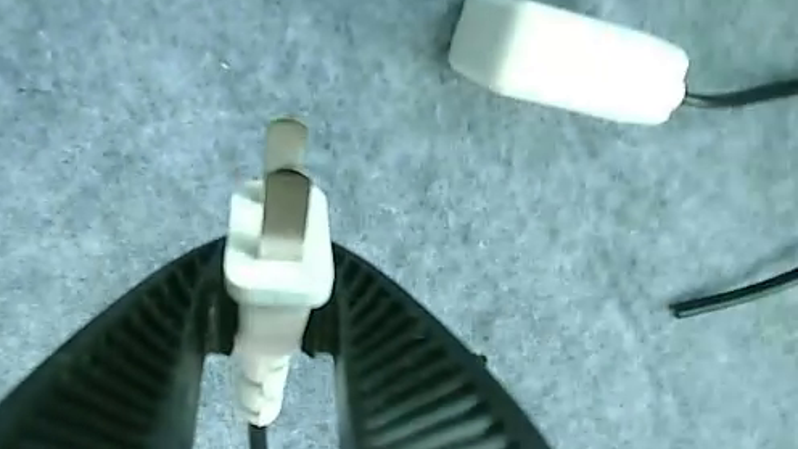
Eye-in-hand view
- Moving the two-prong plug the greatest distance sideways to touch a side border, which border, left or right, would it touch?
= right
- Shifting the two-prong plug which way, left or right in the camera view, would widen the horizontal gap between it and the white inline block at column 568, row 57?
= left
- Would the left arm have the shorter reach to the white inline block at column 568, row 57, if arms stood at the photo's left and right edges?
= no
